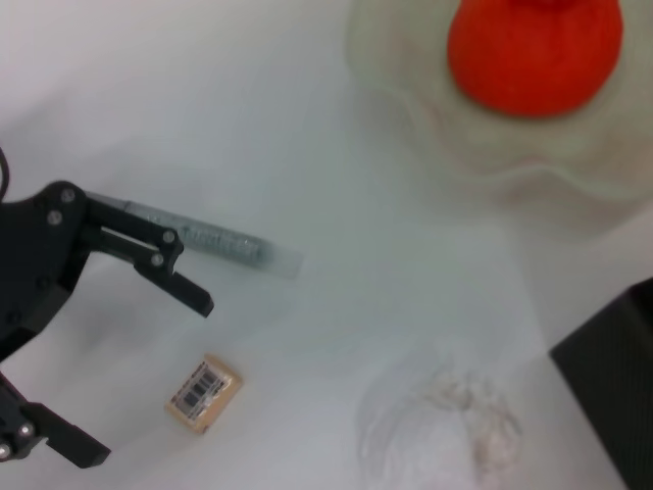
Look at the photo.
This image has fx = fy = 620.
Question: Depth reading at the spot at pixel [530, 145]? (in cm) Reply in plain English.
Answer: Roughly 33.0cm from the viewpoint.

Question: Distance of the spot at pixel [598, 396] from camera < 10cm? Yes or no?
Answer: No

Question: What distance separates the spot at pixel [345, 72] from the camera? (in cm) Reply in plain English.
Answer: 36.0cm or so.

